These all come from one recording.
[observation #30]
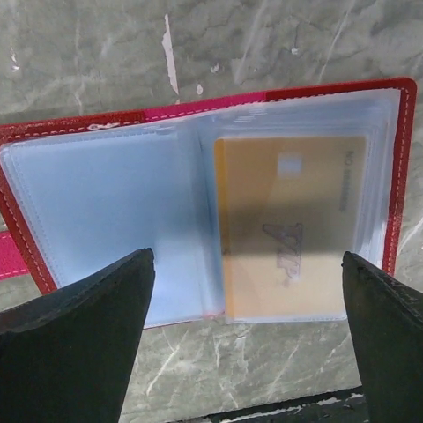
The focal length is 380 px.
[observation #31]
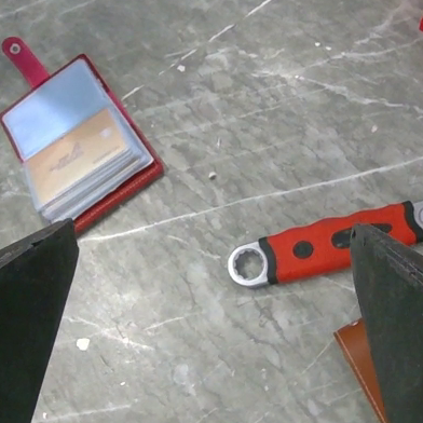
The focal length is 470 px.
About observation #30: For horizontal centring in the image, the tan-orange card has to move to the left.
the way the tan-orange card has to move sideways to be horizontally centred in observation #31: right.
